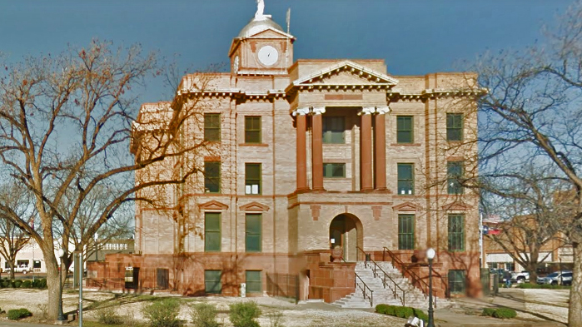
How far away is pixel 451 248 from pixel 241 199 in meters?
14.5

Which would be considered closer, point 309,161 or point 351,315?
point 351,315

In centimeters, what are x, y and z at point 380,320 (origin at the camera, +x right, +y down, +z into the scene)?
(397, 695, 3398)

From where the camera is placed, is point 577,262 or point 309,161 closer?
point 577,262

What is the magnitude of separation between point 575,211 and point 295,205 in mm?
21582

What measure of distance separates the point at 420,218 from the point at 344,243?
5.49m

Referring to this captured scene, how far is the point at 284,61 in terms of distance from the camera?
58202 mm

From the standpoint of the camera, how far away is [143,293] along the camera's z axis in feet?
172

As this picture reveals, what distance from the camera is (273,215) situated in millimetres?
52621

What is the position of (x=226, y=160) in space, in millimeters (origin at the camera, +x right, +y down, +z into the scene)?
(-4286, -223, 51515)

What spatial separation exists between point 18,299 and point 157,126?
15.0 metres

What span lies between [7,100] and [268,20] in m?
31.2

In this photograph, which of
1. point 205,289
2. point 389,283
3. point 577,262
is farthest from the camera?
point 205,289

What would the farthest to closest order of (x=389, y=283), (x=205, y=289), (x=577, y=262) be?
(x=205, y=289) > (x=389, y=283) > (x=577, y=262)

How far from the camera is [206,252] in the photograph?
51362 mm

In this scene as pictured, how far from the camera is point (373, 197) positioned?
48.6 m

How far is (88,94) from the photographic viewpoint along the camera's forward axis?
3365 cm

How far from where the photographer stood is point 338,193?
48.6 m

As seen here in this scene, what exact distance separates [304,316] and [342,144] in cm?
1889

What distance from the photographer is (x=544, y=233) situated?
113 feet

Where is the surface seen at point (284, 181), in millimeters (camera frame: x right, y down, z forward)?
(-455, 1252, 52668)

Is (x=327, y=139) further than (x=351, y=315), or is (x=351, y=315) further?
(x=327, y=139)

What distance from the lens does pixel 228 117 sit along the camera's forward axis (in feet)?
170
